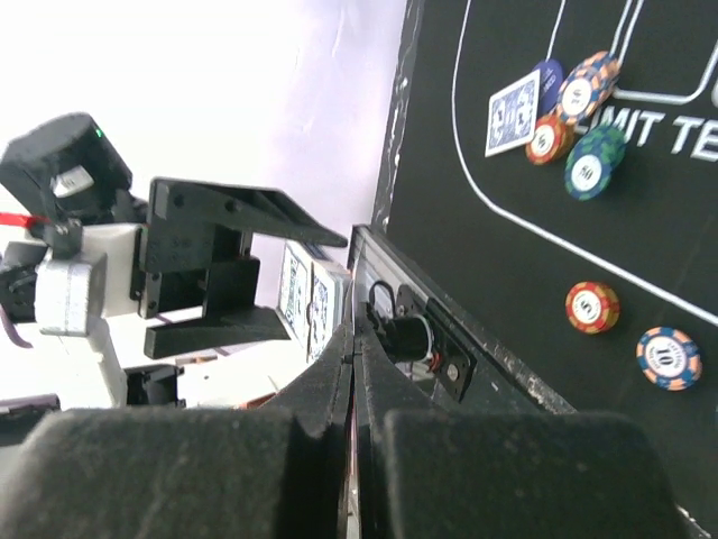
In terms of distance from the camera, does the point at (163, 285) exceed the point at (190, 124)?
No
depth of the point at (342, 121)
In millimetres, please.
I'd say 743mm.
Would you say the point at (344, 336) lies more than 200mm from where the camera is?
No
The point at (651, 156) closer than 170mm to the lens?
No
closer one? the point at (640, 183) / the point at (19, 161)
The point at (19, 161) is nearer the lens.
